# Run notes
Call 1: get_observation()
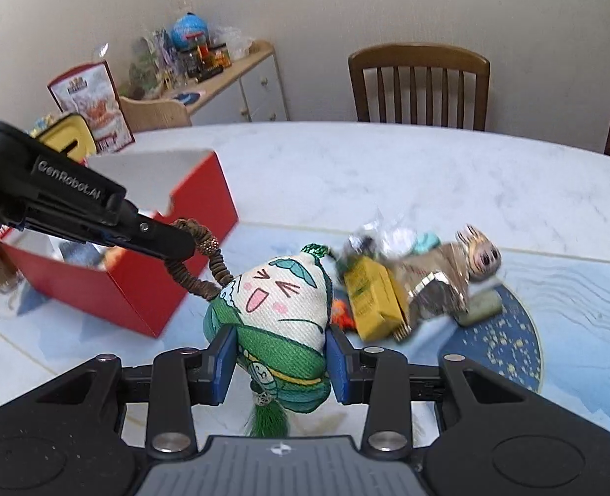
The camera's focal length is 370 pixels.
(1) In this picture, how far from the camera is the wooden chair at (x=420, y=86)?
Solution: The wooden chair at (x=420, y=86) has a depth from the camera of 42.6 inches.
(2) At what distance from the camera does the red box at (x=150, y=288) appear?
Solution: From the viewpoint of this photo, the red box at (x=150, y=288) is 13.7 inches away.
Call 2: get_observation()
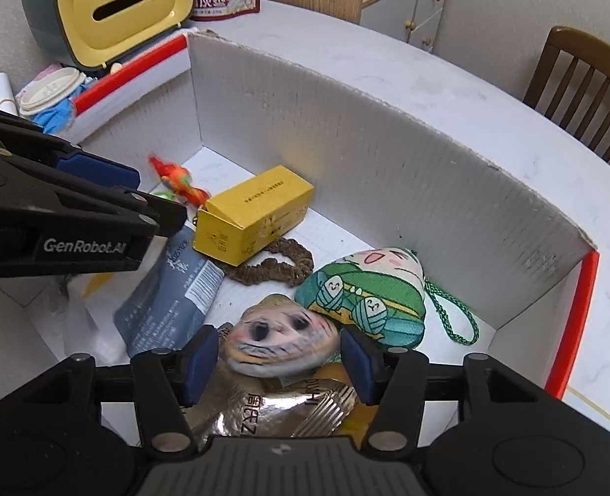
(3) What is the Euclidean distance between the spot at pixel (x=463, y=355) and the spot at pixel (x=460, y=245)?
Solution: The spot at pixel (x=463, y=355) and the spot at pixel (x=460, y=245) sit about 2.9 inches from each other.
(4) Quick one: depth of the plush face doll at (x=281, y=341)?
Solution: The photo places the plush face doll at (x=281, y=341) at a depth of 6.2 inches.
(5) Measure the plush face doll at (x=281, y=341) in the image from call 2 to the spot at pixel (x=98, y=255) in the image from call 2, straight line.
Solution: A string stretched from the plush face doll at (x=281, y=341) in the image from call 2 to the spot at pixel (x=98, y=255) in the image from call 2 would measure 3.5 inches.
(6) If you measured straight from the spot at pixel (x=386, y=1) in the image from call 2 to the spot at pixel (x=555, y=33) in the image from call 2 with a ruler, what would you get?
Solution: The straight-line distance between the spot at pixel (x=386, y=1) in the image from call 2 and the spot at pixel (x=555, y=33) in the image from call 2 is 18.4 inches.
